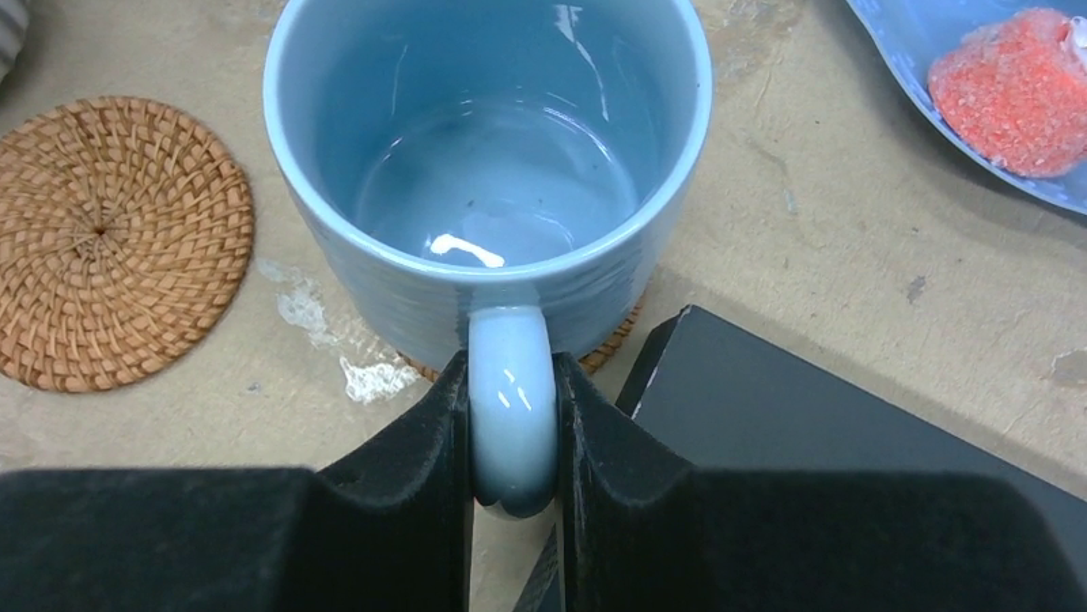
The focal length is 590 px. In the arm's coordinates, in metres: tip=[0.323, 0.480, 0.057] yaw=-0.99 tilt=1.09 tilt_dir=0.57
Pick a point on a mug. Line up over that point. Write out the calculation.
Mug: at (488, 93)
Spot straight below the gripper: (515, 364)
Offset right in the image ≈ -0.008 m
Offset up in the image ≈ 0.082 m
Image right, in the arm's axes = (cos(yaw), sin(yaw)) = (cos(-0.99), sin(-0.99)) = (0.549, -0.836)
Image up, in the arm's axes = (-sin(yaw), cos(yaw)) = (0.836, 0.549)
Move = offset right · image right + offset up · image up = -0.008 · (0.549, -0.836) + 0.082 · (0.836, 0.549) = (0.064, 0.052) m
Target = tip + move = (0.323, 0.480) + (0.064, 0.052) = (0.387, 0.532) m
Length of the move = √(0.064² + 0.052²) = 0.082 m
Already lined up (within 0.02 m)? 0.082 ≥ 0.02, so no
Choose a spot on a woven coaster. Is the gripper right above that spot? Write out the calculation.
Woven coaster: at (101, 229)
Spot straight below the gripper: (515, 364)
Offset right in the image ≈ -0.147 m
Offset up in the image ≈ 0.052 m
Image right, in the arm's axes = (cos(yaw), sin(yaw)) = (cos(-0.99), sin(-0.99)) = (0.549, -0.836)
Image up, in the arm's axes = (-sin(yaw), cos(yaw)) = (0.836, 0.549)
Move = offset right · image right + offset up · image up = -0.147 · (0.549, -0.836) + 0.052 · (0.836, 0.549) = (-0.037, 0.151) m
Target = tip + move = (0.323, 0.480) + (-0.037, 0.151) = (0.286, 0.631) m
Length of the move = √((-0.037)² + 0.151²) = 0.155 m
Lined up (within 0.02 m)? 0.155 ≥ 0.02, so no
